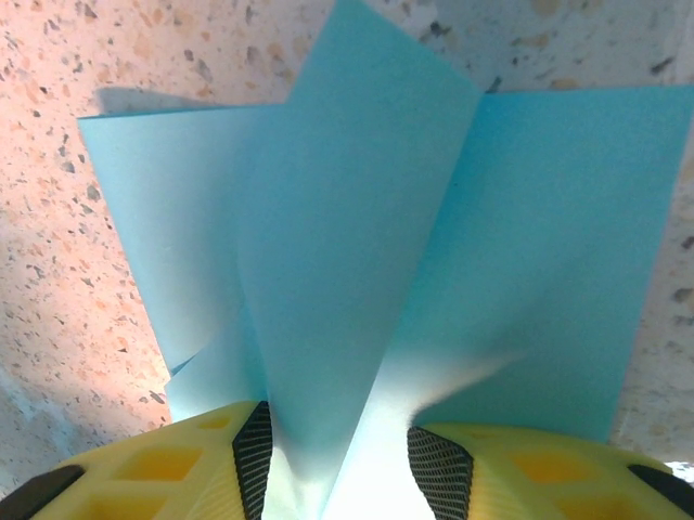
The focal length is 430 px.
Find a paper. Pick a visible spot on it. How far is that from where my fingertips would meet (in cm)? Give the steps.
Where the fingertips would meet: at (354, 421), depth ≈ 9.3 cm
Paper: at (317, 254), depth ≈ 7.3 cm
Ahead = object depth - fingertip depth = 7.3 - 9.3 = -2.0 cm
Right of the fingertips ≈ -0.7 cm
Down from the fingertips ≈ -3.6 cm
Total distance = sqrt(ahead^2 + right^2 + down^2) = sqrt((-2.0)^2 + (-0.7)^2 + (-3.6)^2) = 4.2 cm
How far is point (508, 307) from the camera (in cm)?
6.6
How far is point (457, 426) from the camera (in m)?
0.08
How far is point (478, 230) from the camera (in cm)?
6.3
